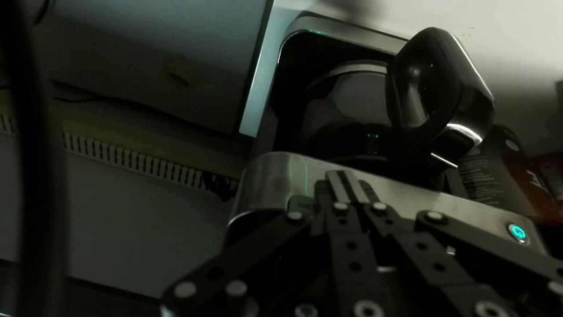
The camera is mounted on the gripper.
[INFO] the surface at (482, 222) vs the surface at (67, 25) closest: surface at (482, 222)
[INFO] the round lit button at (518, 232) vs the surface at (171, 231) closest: round lit button at (518, 232)
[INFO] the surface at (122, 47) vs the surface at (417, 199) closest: surface at (417, 199)
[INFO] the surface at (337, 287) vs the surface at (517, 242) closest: surface at (337, 287)
